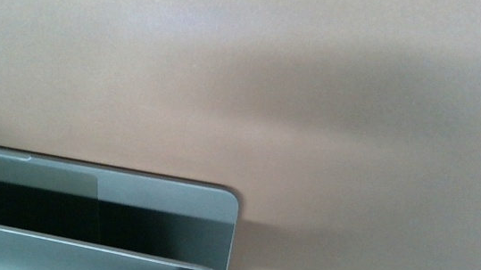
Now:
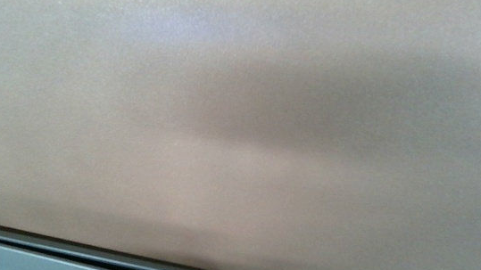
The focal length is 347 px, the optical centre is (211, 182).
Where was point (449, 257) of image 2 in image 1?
[429, 162]
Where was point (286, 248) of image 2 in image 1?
[290, 159]
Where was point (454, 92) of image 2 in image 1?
[434, 9]
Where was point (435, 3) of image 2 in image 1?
out of view
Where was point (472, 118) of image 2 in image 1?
[449, 32]
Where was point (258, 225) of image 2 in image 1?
[266, 139]
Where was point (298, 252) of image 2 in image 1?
[300, 163]
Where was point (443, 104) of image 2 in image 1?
[425, 21]
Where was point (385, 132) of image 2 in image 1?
[375, 48]
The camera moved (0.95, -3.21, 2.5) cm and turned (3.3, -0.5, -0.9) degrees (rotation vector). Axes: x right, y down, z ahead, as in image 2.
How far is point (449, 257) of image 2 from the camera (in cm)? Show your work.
Match in image 1: (429, 162)
Lens distortion: small
Without the rotation = (429, 162) rotated by (-3.3, 0.5, 0.9) degrees = (433, 185)
Shift in y = 185 - 257 = -72 px
Pixels from centre = 185 - 182 = 3 px
Depth = (focal length · move down - pixels from centre · move ahead) / shift = (347 · (-3.21) - 3 · 2.5) / (-72) = (-1113.87 - 7.5) / (-72) = -1121.37 / (-72) = 15.6 cm
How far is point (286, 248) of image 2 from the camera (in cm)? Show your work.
Match in image 1: (290, 159)
Lens distortion: small
Without the rotation = (290, 159) rotated by (-3.3, 0.5, 0.9) degrees = (293, 180)
Shift in y = 180 - 248 = -68 px
Pixels from centre = 180 - 182 = -2 px
Depth = (focal length · move down - pixels from centre · move ahead) / shift = (347 · (-3.21) - (-2) · 2.5) / (-68) = (-1113.87 - (-5)) / (-68) = -1108.87 / (-68) = 16.3 cm
